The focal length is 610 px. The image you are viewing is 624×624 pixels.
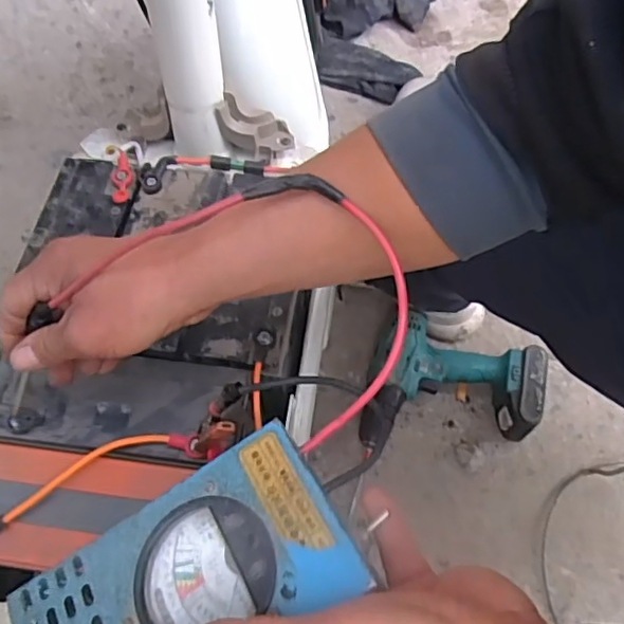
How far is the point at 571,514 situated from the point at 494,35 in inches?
32.52

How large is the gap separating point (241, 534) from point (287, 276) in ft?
0.46

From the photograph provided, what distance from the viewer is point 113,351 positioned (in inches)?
13.93

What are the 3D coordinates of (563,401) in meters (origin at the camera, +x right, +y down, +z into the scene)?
(0.318, 0.113, 0.770)

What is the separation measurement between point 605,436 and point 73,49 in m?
0.98

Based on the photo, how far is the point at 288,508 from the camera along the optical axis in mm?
280

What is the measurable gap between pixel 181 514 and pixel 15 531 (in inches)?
6.55

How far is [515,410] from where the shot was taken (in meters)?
0.70

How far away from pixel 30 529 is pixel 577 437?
0.63 m

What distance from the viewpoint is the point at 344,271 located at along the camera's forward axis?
0.35m

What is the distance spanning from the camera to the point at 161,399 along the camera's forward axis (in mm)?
426

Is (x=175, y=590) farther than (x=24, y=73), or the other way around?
(x=24, y=73)

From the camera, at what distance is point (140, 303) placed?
347 millimetres

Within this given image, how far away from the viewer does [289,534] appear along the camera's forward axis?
0.27 meters

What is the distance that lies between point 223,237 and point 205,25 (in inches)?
8.93

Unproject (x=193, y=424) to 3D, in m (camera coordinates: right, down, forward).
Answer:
(-0.082, 0.077, 0.419)

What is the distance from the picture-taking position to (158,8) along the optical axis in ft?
1.52

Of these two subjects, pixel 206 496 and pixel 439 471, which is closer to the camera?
pixel 206 496

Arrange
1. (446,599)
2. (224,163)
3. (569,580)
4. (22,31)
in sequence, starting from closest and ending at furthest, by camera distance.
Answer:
(446,599) → (224,163) → (569,580) → (22,31)

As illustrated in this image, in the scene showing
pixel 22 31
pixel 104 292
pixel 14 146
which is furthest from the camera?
pixel 22 31

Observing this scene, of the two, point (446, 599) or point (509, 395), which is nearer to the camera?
point (446, 599)

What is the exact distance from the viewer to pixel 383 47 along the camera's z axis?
1060mm

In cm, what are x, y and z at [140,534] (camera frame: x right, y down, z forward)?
(-8.2, 10.6, 29.1)
